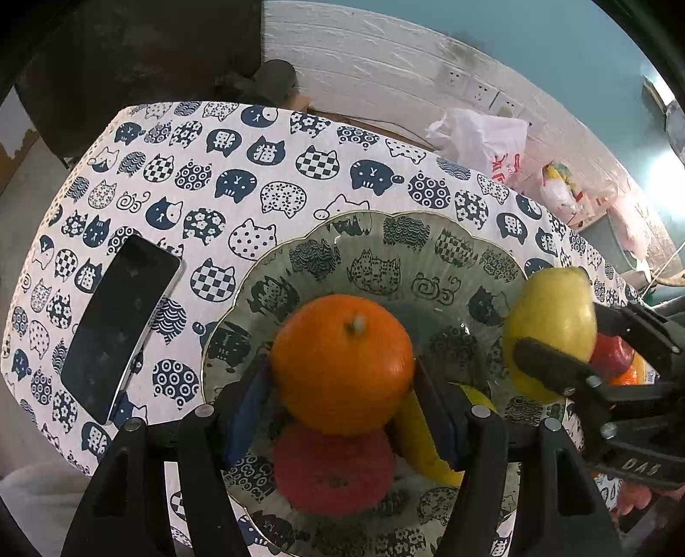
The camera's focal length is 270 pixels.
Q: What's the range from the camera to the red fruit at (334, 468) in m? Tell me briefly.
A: 0.107 m, roughly.
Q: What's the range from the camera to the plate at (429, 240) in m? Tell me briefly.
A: 0.225 m, roughly.
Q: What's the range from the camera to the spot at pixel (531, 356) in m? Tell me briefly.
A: 0.101 m, roughly.
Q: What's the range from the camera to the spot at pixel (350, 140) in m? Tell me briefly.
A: 0.231 m, roughly.
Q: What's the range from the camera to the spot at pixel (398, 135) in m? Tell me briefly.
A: 0.747 m, roughly.
